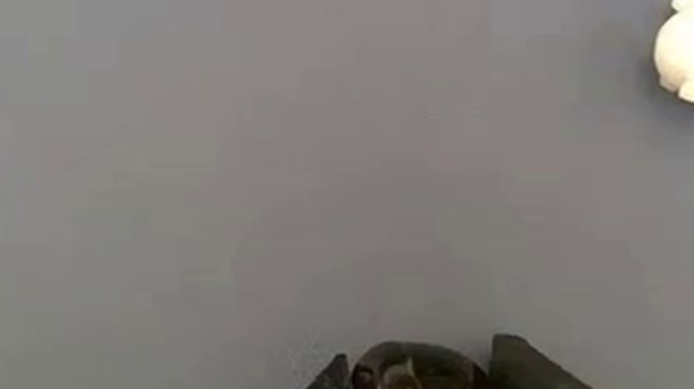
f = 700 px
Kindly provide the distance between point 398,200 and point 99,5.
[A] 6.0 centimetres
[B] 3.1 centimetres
A
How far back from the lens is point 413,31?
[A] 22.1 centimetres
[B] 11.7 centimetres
B
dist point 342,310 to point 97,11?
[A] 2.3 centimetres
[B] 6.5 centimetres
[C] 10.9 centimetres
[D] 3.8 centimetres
B
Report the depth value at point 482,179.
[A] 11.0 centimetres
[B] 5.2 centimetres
A
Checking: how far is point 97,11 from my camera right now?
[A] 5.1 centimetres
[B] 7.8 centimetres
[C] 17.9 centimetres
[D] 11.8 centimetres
D
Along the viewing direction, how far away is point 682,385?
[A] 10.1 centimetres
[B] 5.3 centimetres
A
